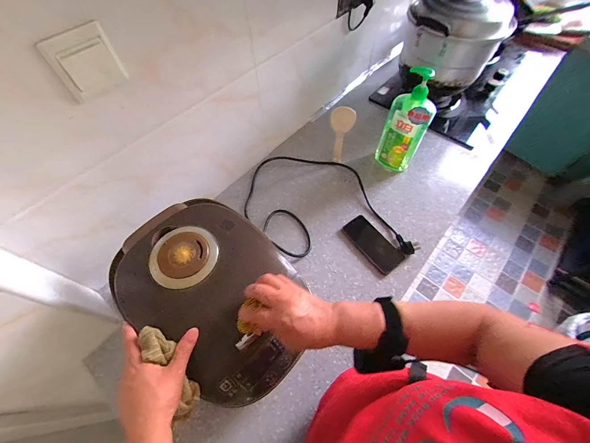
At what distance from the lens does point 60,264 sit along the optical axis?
0.534 metres

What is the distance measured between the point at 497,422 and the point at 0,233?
685 mm

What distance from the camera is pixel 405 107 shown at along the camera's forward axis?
2.323 feet

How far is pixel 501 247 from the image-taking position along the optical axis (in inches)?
58.30

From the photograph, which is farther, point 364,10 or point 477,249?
point 477,249

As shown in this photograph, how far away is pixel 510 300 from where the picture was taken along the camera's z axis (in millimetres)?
1359

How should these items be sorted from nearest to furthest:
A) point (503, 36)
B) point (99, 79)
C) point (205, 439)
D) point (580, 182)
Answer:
point (99, 79), point (205, 439), point (503, 36), point (580, 182)

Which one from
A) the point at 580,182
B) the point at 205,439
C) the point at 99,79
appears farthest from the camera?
the point at 580,182

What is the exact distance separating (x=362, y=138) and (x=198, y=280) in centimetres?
72.1

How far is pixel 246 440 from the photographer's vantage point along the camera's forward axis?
0.505 m

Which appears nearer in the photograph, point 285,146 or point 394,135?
point 394,135

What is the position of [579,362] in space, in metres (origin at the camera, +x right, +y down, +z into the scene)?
(0.243, 0.120, 0.230)

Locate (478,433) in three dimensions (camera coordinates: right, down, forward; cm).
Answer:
(14.1, 16.3, 20.6)

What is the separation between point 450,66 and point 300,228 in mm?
706

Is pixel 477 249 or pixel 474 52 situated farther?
pixel 477 249

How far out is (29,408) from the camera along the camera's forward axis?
512mm

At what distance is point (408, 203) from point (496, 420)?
624 mm

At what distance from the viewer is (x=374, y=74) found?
1086 mm

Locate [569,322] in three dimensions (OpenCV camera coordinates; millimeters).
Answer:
(1077, 397, 1058)

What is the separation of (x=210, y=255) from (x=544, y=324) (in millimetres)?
1696

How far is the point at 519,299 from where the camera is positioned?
135.3cm

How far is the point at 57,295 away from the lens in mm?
470

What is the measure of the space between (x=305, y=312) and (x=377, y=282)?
0.361m
